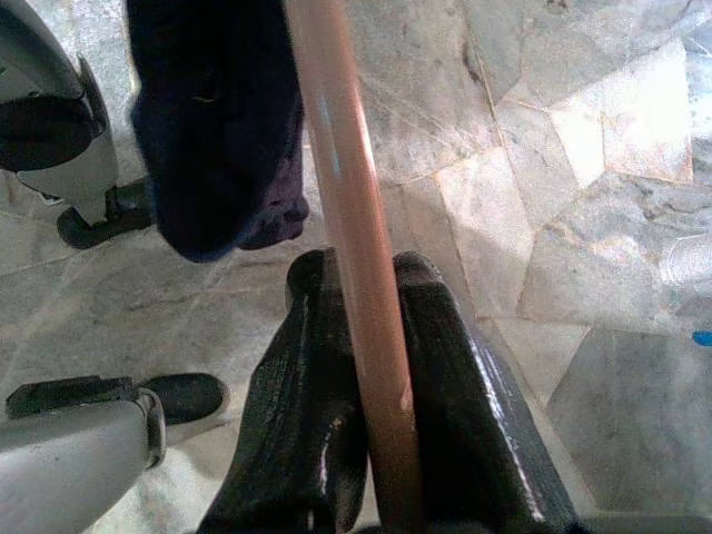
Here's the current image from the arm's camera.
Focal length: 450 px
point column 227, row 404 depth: 0.670 m
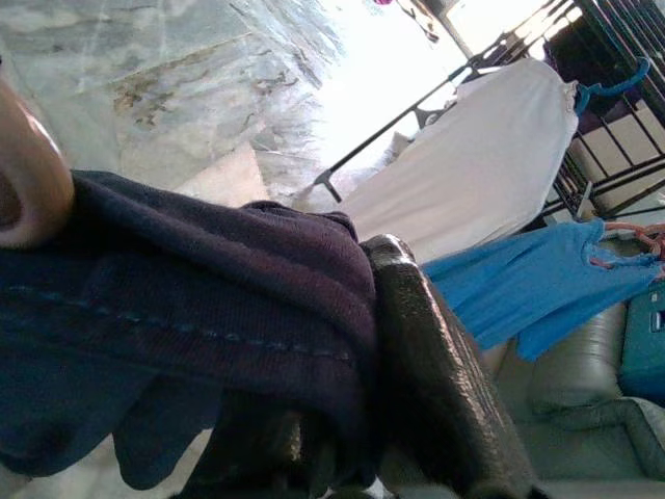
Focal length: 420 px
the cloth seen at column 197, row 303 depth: 0.060 m
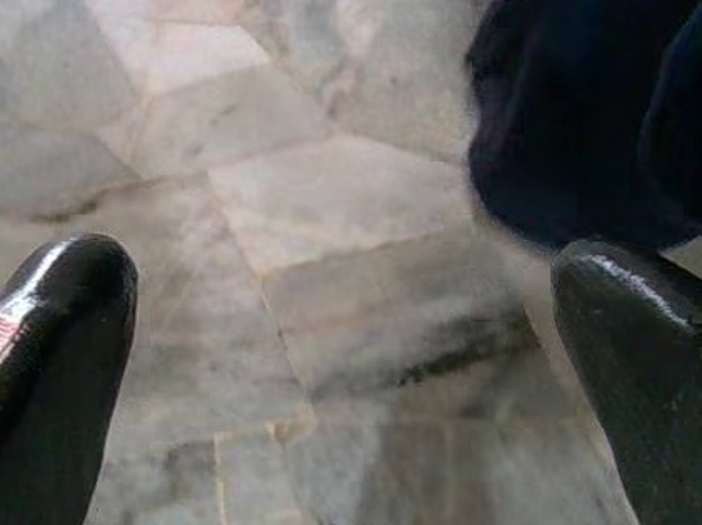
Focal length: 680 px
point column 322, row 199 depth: 0.817 m
